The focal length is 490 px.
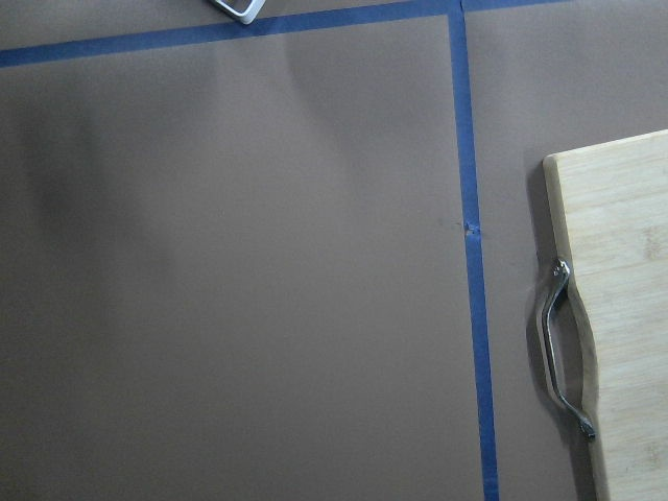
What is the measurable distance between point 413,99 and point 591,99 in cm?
10.6

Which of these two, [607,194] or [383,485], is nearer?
[607,194]

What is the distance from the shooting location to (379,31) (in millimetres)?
288

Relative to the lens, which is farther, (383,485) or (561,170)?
(383,485)

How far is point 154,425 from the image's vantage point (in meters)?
0.310

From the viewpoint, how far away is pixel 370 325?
0.305 m

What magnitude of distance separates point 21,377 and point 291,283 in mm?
183

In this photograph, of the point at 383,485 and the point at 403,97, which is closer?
the point at 403,97

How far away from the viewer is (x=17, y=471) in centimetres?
31.2

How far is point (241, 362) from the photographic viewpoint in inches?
12.08

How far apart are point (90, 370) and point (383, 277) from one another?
0.638 ft

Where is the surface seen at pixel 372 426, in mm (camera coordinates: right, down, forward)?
(24, 111, 310)

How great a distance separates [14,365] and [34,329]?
28 millimetres

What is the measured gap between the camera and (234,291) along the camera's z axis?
0.303 metres

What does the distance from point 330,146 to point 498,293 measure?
0.138 m

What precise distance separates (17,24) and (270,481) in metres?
0.323

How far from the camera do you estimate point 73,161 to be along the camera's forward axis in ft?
0.972

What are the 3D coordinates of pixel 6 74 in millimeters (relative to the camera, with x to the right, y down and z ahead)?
(-198, -108, 292)

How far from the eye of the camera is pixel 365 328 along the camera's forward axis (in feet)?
1.000

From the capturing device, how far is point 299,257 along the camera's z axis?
301 millimetres

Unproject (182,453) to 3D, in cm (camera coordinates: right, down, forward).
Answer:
(-9.8, 12.8, 31.1)
